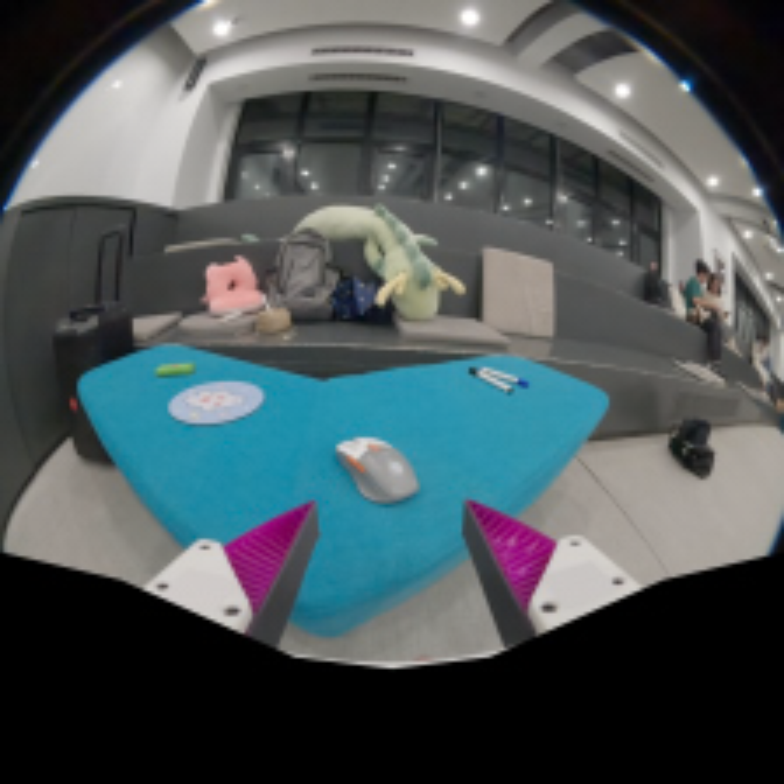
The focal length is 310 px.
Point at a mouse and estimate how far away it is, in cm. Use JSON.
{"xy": [376, 467], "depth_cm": 34.0}
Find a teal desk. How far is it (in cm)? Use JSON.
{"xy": [211, 474], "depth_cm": 33.3}
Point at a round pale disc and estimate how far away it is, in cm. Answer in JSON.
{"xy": [215, 404], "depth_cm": 51.0}
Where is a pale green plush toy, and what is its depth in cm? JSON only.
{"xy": [372, 257], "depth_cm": 139.0}
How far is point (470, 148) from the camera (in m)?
2.421
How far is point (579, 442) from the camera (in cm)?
56.3
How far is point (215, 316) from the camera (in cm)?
118.6
